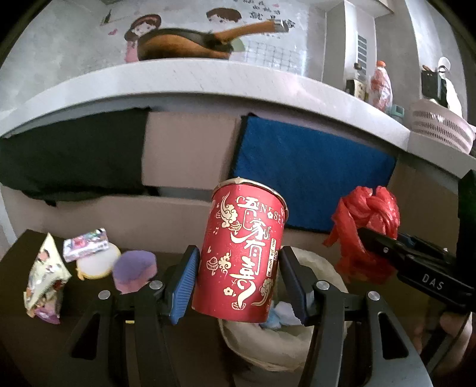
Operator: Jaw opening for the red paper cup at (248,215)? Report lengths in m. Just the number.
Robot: 0.045
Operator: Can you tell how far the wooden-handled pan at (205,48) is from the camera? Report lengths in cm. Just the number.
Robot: 34.5
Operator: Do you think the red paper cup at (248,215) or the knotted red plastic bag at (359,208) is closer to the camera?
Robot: red paper cup
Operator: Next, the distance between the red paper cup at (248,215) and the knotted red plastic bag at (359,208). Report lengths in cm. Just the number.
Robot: 11.9
